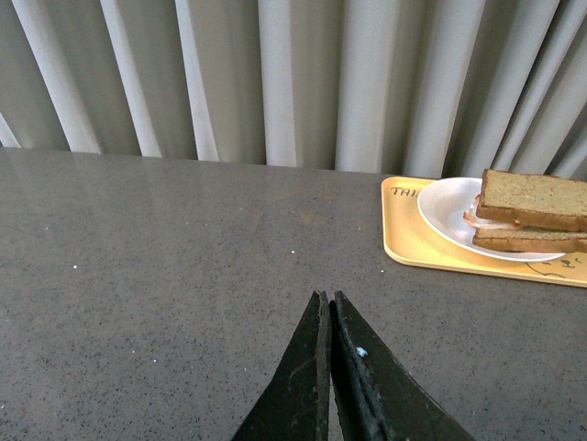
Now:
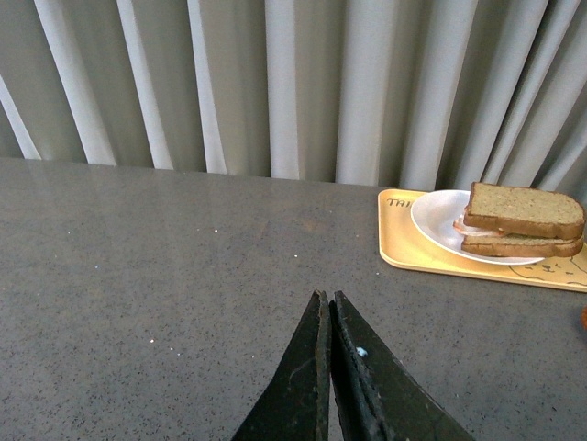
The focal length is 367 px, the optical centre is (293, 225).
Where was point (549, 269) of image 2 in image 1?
[569, 265]
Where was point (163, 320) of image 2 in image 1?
[146, 327]
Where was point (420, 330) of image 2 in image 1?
[430, 336]
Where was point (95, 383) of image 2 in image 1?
[68, 403]
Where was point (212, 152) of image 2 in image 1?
[202, 138]
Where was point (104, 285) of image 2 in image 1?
[82, 287]
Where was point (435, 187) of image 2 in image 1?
[442, 174]
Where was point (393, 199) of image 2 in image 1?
[398, 188]
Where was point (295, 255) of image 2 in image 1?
[292, 251]
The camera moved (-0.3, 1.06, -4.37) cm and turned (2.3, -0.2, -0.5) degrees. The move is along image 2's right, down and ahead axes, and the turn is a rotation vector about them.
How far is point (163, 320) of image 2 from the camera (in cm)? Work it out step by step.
In image 1: (146, 327)
Lens distortion: small
Corrected for the turn = (146, 327) rotated by (-2.3, 0.2, 0.5) degrees = (145, 342)
Shift in y = 342 - 320 = 22 px
Pixels from centre = 342 - 225 = 117 px
Depth = (focal length * move down - pixels from centre * move ahead) / shift = (367 * 1.06 - 117 * (-4.37)) / 22 = (389.02 - (-511.29)) / 22 = 900.31 / 22 = 40.9 cm
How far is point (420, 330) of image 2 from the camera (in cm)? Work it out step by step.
In image 1: (430, 336)
Lens distortion: small
Corrected for the turn = (430, 336) rotated by (-2.3, 0.2, 0.5) degrees = (432, 354)
Shift in y = 354 - 330 = 24 px
Pixels from centre = 354 - 225 = 129 px
Depth = (focal length * move down - pixels from centre * move ahead) / shift = (367 * 1.06 - 129 * (-4.37)) / 24 = (389.02 - (-563.73)) / 24 = 952.75 / 24 = 39.7 cm
